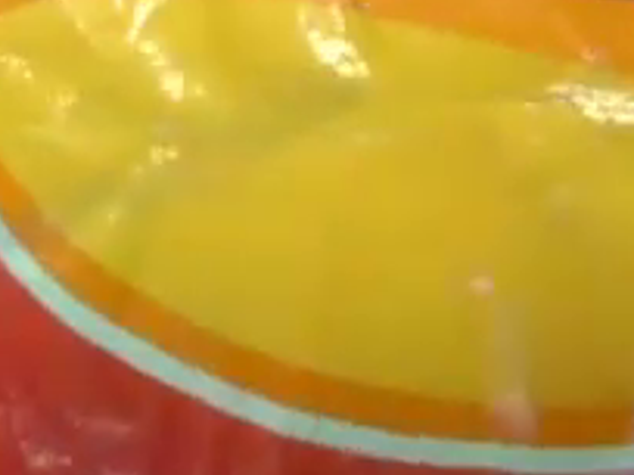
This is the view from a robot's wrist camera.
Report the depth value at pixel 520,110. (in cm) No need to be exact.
~6 cm
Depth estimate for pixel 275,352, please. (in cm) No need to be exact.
~6 cm
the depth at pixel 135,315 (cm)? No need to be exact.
~6 cm
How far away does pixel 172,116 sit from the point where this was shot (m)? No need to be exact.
~0.06 m
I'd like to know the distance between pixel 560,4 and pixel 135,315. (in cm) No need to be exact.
~3 cm
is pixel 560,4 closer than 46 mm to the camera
No
